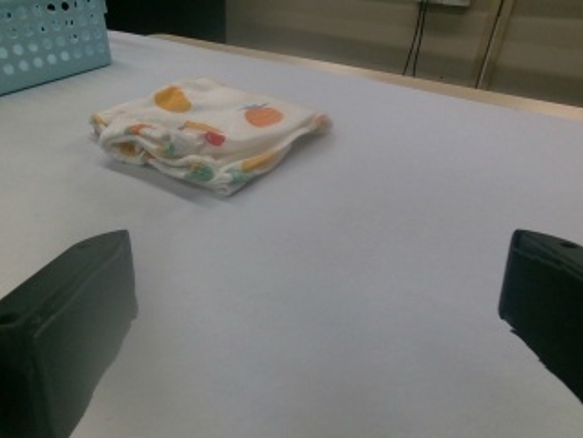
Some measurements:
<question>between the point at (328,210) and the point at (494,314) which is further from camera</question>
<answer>The point at (328,210) sits farther back.</answer>
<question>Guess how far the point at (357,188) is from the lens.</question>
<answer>It's roughly 0.263 metres from the lens.</answer>
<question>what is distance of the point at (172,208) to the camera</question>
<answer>Roughly 0.241 metres.</answer>
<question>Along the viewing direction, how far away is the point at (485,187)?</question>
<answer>Around 0.267 metres.</answer>
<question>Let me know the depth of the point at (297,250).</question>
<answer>Roughly 0.213 metres from the viewpoint.</answer>
